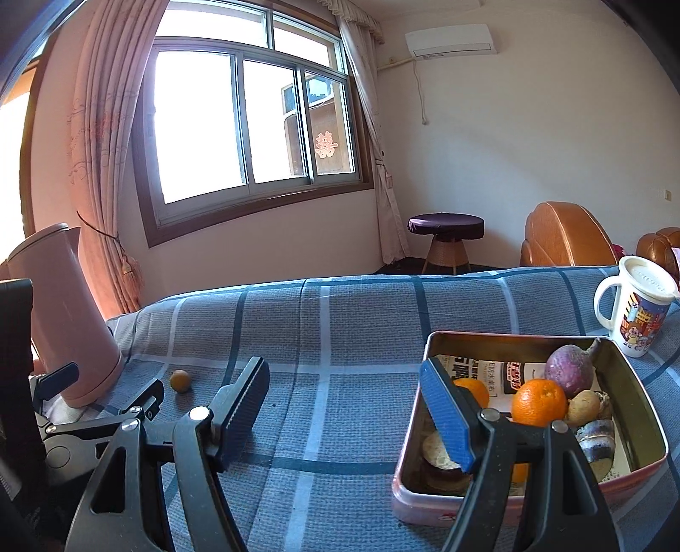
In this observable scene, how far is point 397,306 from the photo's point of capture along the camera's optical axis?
0.272m

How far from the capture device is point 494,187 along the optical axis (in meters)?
1.861

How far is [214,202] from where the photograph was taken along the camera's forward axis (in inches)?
43.57

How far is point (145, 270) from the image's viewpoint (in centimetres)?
83.3

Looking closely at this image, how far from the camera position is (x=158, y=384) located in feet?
0.467

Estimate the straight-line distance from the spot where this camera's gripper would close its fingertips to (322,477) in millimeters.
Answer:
94

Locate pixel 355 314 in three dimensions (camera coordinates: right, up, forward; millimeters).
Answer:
(14, -23, 276)

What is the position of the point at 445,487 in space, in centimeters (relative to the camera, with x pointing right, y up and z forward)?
(6.2, -11.9, 11.7)

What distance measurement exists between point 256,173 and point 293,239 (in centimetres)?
45.6

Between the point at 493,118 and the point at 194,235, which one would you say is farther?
the point at 493,118

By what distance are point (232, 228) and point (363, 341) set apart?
1116 millimetres

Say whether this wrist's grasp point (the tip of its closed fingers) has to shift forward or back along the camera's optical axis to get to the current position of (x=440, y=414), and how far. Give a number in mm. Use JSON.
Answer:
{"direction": "back", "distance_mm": 42}

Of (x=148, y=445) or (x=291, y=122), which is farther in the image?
(x=291, y=122)

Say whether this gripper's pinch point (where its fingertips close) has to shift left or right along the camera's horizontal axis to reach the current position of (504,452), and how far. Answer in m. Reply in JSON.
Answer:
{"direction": "right", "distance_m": 0.045}

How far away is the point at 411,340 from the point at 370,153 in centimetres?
217.7

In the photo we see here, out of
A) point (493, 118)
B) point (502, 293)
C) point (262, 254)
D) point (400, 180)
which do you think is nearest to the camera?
point (502, 293)

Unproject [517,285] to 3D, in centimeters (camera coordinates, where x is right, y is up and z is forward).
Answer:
(20.5, 0.9, 25.8)

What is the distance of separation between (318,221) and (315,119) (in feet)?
2.690

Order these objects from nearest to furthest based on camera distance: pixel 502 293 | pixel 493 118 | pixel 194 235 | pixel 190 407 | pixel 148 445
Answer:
pixel 148 445
pixel 190 407
pixel 502 293
pixel 194 235
pixel 493 118

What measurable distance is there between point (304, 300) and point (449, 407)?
0.743 ft

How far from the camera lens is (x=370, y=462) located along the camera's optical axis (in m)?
0.156

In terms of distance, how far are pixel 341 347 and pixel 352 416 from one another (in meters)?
0.081

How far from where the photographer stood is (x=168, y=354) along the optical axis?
0.915 ft

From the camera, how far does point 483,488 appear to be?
1.71 inches

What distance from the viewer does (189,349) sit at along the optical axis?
27.5 centimetres

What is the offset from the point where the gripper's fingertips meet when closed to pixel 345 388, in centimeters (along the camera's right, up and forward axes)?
(0.1, -5.2, 9.9)
